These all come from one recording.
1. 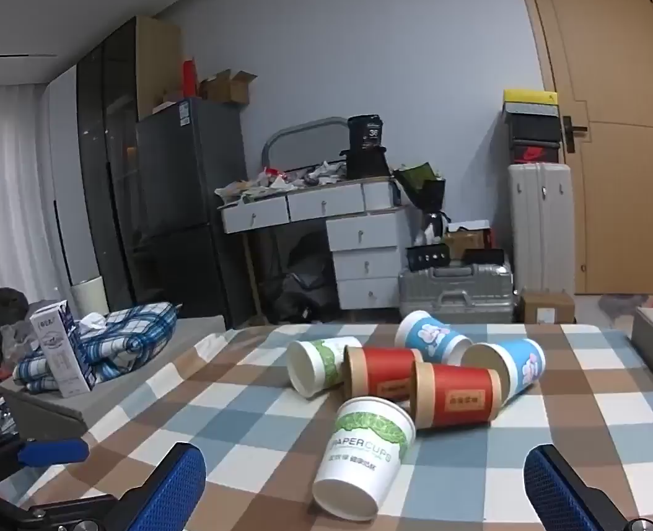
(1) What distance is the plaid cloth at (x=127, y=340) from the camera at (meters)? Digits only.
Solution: 0.47
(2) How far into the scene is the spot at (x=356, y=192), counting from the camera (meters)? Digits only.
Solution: 1.75
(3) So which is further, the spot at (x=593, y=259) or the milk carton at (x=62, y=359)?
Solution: spot at (x=593, y=259)
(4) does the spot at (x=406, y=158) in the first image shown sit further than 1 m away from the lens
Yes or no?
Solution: yes
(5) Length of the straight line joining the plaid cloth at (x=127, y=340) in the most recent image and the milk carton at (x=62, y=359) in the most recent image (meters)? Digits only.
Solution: 0.10
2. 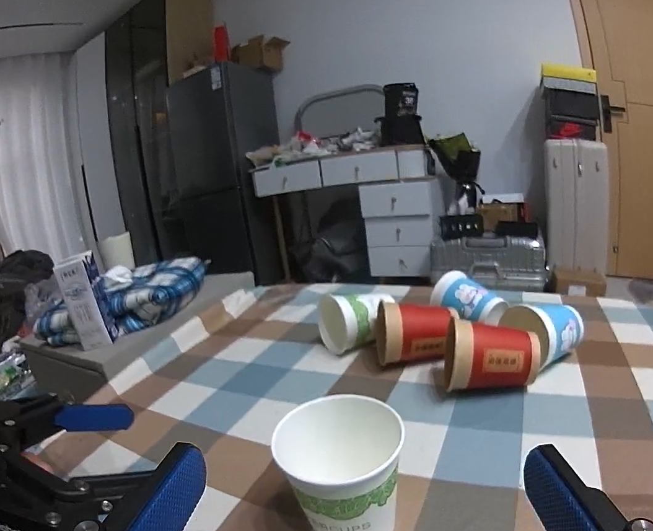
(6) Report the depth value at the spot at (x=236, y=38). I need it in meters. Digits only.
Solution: 2.32
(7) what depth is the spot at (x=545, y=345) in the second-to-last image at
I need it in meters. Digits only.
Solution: 0.47
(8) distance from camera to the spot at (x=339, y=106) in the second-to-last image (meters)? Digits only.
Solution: 2.12
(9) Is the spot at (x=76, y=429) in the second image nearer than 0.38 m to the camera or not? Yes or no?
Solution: yes
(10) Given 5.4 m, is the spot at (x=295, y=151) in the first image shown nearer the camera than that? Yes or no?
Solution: yes
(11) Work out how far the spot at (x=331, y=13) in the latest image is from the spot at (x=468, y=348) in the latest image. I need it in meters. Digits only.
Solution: 2.37
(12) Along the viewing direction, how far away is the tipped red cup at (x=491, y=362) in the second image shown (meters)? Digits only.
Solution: 0.29
